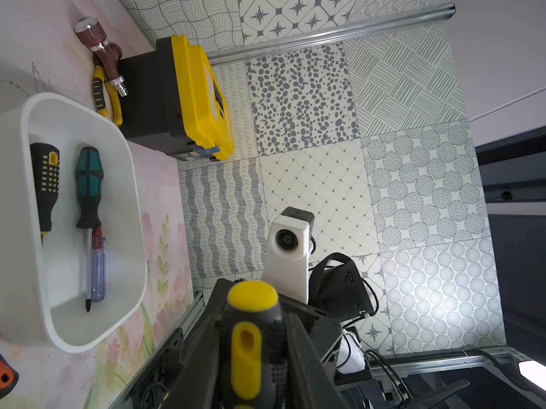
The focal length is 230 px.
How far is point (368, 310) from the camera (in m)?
0.26
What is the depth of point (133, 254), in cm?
35.2
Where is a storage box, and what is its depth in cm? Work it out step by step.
Position in the image: (9, 219)
Opposite edges: (45, 92), (79, 353)
Apparent span = √((79 − 45)² + (353 − 92)²) = 263 px
Real span ≈ 23.5 cm
Distance from the camera = focal length × real span ÷ apparent span = 230 × 23.5 ÷ 263 = 20.6 cm
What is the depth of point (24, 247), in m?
0.20
